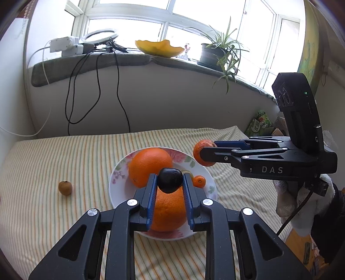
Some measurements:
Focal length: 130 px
The small dark plum at pixel (170, 180) appears at a camera distance of 11 centimetres.
As far as I can tell, the floral plate at pixel (117, 175) is 20 centimetres from the camera.
Of the potted plant at pixel (217, 53) and the spot at (181, 193), the camera is closer to the spot at (181, 193).
Weighing the spot at (87, 174) against the spot at (122, 90) for camera distance, the nearer is the spot at (87, 174).
The distance from the camera to the spot at (73, 167) is 21 centimetres.
The distance between the camera and the spot at (76, 131) comes out to 40 centimetres.
